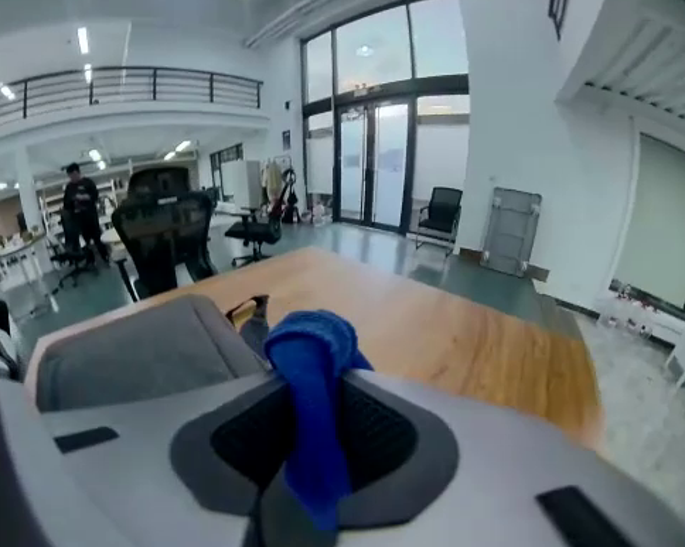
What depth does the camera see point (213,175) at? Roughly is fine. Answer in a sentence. That's 5.6 m.
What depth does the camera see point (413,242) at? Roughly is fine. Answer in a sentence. That's 3.7 m.
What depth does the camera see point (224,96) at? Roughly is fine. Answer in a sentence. That's 3.7 m.
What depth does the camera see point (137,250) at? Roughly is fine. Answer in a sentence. That's 0.8 m.
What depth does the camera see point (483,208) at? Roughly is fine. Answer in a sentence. That's 2.8 m.
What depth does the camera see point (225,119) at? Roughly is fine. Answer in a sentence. That's 3.8 m.
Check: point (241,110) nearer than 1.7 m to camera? nope
